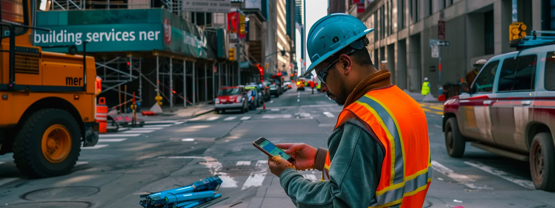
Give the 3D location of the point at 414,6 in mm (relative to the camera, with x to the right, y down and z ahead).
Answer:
(13342, -9491, 50406)

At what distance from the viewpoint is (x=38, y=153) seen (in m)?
8.26

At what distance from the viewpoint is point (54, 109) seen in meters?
8.77

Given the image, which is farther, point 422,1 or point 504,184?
point 422,1

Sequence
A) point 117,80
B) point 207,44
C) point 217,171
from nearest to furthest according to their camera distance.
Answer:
point 217,171
point 117,80
point 207,44

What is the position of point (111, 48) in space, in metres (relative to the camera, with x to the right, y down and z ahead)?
(-8.56, -2.85, 26.78)

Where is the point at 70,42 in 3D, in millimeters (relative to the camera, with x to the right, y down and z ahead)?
(-10706, -3168, 26875)

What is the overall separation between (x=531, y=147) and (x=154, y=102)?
27585mm

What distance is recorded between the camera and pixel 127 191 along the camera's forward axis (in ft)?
24.1

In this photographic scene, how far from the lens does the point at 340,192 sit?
1909 mm

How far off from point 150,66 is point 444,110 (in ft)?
79.0

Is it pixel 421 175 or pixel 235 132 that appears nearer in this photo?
pixel 421 175

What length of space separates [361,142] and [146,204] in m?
4.53

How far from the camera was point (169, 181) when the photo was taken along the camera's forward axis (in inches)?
318

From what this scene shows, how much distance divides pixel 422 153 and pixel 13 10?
26.0 feet

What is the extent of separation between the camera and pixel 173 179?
327 inches

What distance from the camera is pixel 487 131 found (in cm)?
872

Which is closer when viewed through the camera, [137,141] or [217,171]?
[217,171]

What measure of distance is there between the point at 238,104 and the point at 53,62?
1950 centimetres

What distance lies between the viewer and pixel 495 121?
8375 mm

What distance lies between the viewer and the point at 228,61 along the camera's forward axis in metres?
47.8

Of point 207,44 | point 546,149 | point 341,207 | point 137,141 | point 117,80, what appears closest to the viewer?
point 341,207

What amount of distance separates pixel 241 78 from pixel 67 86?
2463 inches
